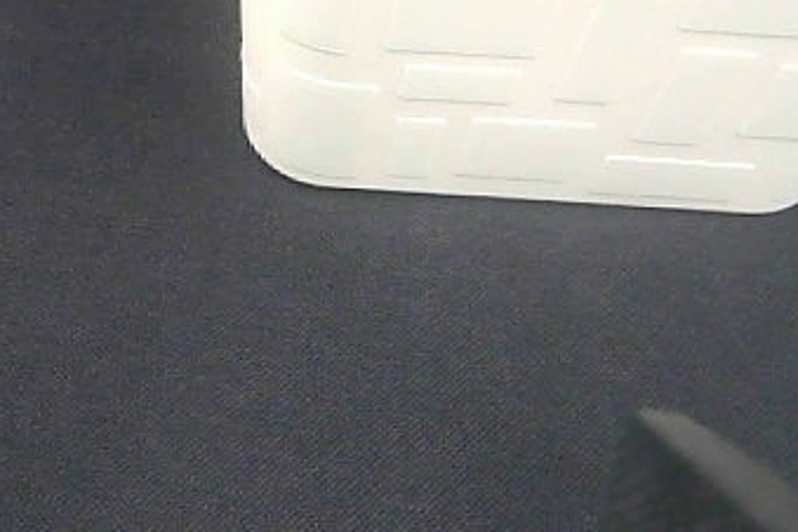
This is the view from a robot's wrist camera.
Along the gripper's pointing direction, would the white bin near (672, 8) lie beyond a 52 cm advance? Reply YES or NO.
NO
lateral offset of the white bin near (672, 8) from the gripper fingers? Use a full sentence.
Lining my fingers up with the white bin near (672, 8) takes a sideways move of 13 cm to the right.
